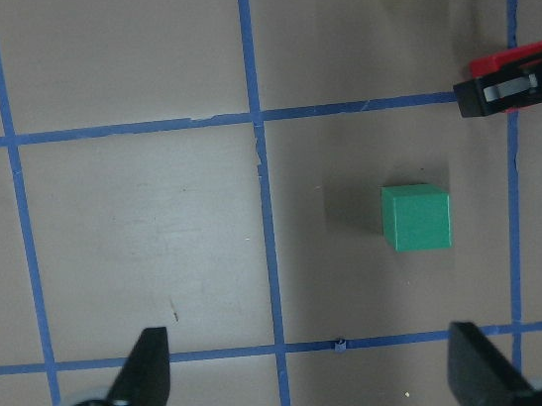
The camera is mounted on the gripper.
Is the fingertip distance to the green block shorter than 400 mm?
yep
